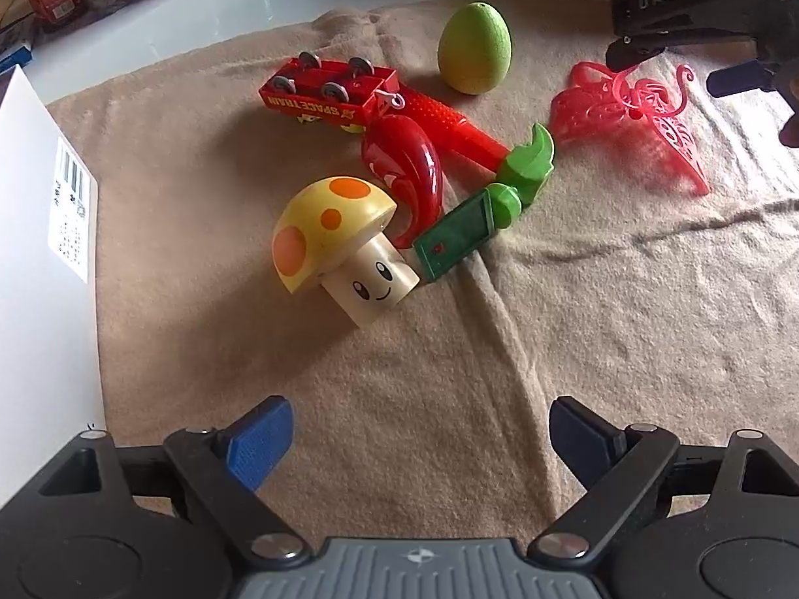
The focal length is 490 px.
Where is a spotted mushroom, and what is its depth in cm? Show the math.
Location: (330, 241)
Endpoints: (303, 189), (384, 311)
Span in the image = sqrt((384 - 303)**2 + (311 - 189)**2) = 146 px
True span ~ 6.6 cm
Distance from the camera = focal length * true span / span in the image = 490 * 6.6 / 146 = 22.2 cm
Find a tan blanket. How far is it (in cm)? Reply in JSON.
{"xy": [686, 314], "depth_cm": 25.8}
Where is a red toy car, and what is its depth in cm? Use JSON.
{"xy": [355, 90], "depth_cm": 26.5}
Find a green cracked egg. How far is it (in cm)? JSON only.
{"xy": [475, 37], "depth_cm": 27.6}
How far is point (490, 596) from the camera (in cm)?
5.2
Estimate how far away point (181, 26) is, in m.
0.370
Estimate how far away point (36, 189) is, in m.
0.194
